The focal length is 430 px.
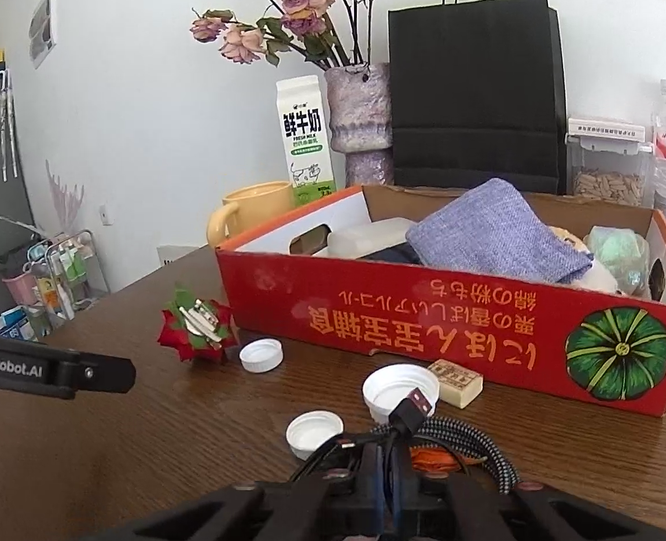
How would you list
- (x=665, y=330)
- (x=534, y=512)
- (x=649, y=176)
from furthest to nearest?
(x=649, y=176), (x=665, y=330), (x=534, y=512)

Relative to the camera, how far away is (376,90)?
64.4 cm

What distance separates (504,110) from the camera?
0.54 meters

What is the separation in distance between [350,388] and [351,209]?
26.5 cm

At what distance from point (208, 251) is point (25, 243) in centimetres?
230.1

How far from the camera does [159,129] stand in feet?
3.90

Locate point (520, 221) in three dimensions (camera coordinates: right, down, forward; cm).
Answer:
(13.8, -4.0, 30.0)

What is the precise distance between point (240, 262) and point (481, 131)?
0.42 meters

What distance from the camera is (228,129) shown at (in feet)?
3.35

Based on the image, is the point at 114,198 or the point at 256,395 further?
the point at 114,198

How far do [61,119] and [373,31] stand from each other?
1.62 meters

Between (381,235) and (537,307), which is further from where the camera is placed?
(381,235)

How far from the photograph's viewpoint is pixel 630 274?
27.9 cm

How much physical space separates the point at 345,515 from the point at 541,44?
586mm

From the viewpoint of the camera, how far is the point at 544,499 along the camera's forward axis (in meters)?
0.07

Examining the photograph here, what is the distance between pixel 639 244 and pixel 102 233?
1.85 metres

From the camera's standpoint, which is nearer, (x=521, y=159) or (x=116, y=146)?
(x=521, y=159)

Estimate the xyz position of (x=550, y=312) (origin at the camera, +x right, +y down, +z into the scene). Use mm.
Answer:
(110, 19, 199)

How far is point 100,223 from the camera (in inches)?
64.28

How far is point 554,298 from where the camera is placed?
19.5 cm

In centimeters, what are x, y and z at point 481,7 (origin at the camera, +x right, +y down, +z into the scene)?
(19.0, -38.5, 50.4)

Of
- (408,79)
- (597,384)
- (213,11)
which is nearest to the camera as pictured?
(597,384)

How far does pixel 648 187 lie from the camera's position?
466 millimetres
